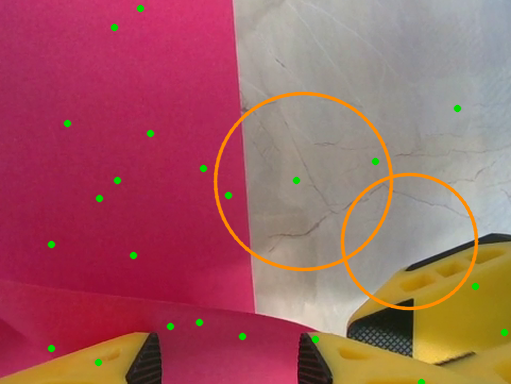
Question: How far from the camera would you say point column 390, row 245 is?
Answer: 195mm

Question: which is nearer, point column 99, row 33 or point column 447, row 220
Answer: point column 99, row 33

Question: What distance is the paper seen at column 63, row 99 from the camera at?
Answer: 99mm

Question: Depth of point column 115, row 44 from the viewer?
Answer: 107mm

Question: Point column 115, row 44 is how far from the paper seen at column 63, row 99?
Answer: 21mm

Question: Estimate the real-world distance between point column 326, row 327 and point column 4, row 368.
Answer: 116mm

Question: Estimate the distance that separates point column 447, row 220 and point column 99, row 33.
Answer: 198mm

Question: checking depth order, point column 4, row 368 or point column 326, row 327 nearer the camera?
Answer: point column 4, row 368

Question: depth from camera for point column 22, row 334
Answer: 96mm

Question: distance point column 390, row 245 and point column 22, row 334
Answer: 154mm

